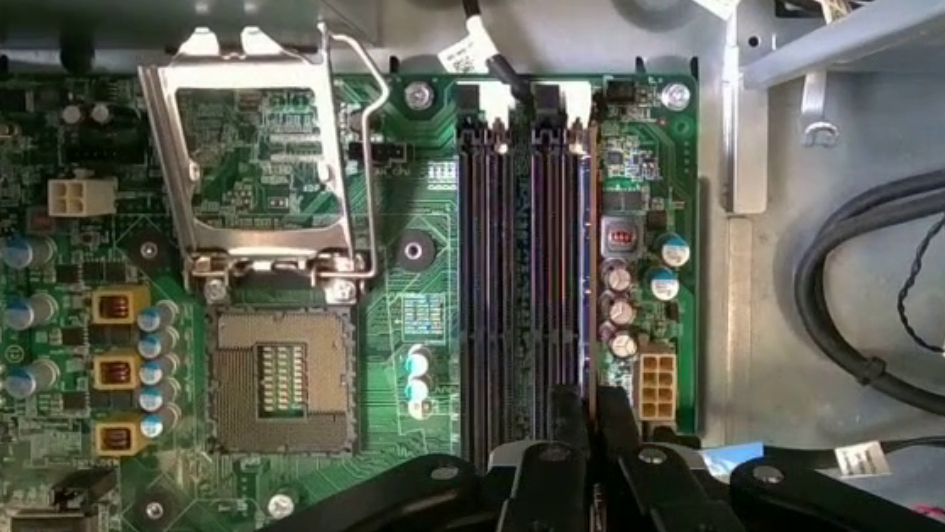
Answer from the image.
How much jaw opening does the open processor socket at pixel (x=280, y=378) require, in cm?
3.8
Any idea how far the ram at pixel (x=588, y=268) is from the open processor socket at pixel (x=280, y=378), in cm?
9.2
